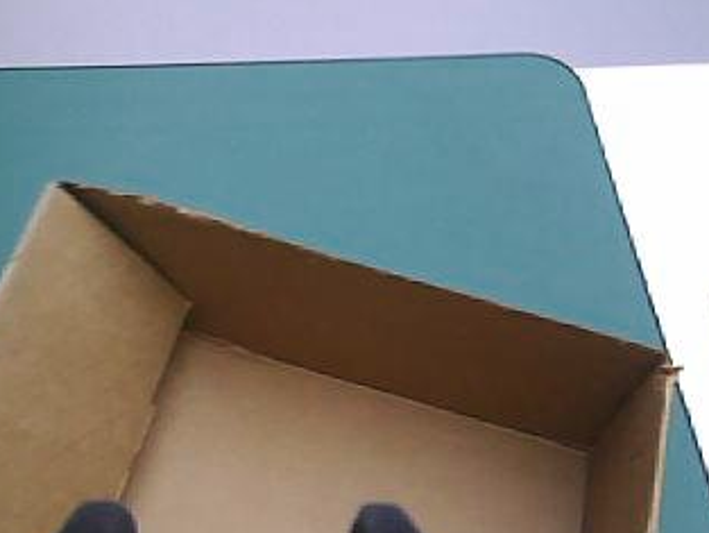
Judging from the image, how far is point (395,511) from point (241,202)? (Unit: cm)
54.1 centimeters.
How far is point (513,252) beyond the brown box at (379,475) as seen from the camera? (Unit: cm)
9.1 centimeters.
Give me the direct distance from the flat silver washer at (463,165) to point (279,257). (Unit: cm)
I don't see a flat silver washer.
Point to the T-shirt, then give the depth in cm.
I can't see the T-shirt here.
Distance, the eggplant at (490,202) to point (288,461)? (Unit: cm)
The camera can't see the eggplant from here.
